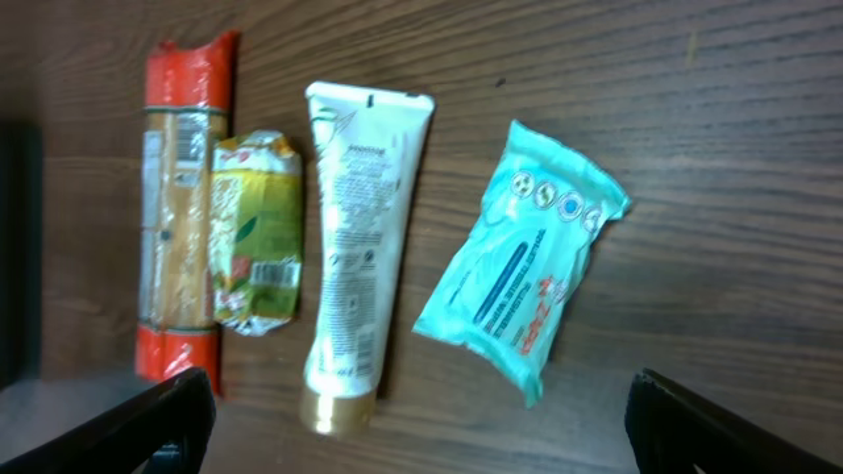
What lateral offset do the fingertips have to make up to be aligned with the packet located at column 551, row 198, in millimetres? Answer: Right: 65 mm.
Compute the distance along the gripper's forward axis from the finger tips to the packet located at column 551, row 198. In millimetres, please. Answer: Approximately 129 mm.
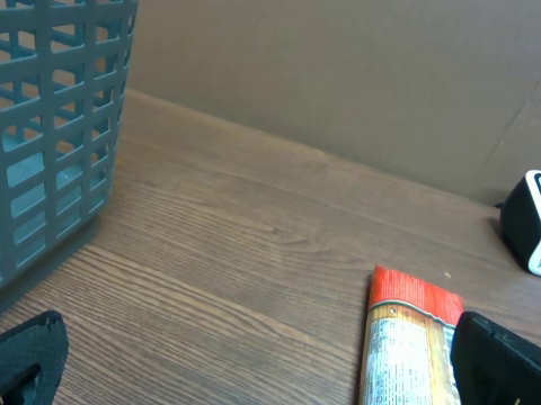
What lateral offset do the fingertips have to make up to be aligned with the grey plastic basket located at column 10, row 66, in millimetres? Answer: Left: 114 mm.
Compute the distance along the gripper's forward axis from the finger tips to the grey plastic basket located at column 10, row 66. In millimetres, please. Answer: Approximately 111 mm.
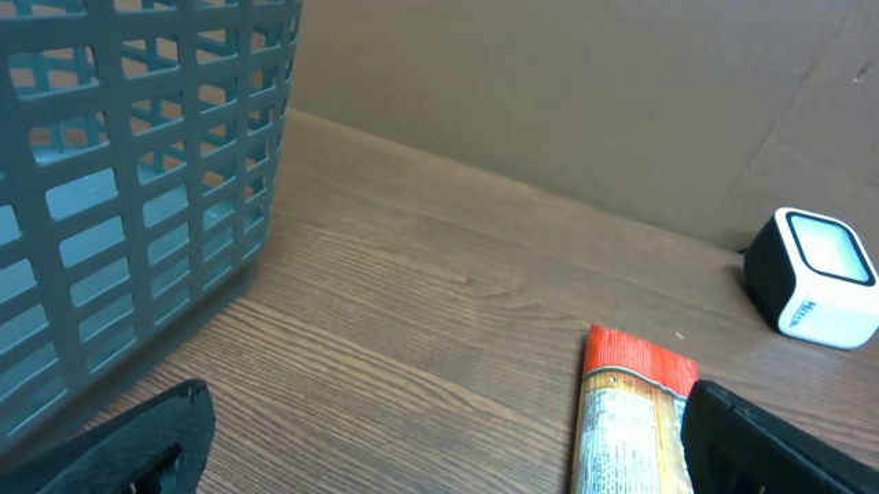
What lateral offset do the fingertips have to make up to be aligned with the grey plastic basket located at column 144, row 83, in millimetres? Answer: Left: 113 mm.
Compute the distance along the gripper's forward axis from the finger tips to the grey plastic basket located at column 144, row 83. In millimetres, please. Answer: Approximately 110 mm.
